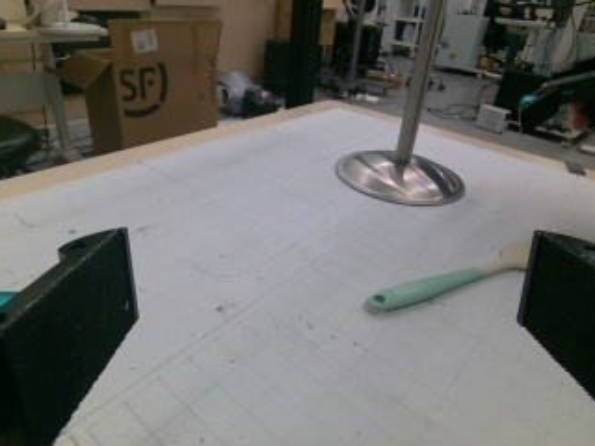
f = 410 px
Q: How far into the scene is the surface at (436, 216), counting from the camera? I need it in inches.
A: around 16.0 inches
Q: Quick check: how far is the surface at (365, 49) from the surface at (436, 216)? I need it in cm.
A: around 356.2 centimetres
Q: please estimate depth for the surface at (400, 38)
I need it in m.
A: around 4.225 metres
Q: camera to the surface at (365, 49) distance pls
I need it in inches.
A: around 141.2 inches
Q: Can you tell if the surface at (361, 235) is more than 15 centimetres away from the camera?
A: yes
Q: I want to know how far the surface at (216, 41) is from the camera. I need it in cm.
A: around 178.4 centimetres
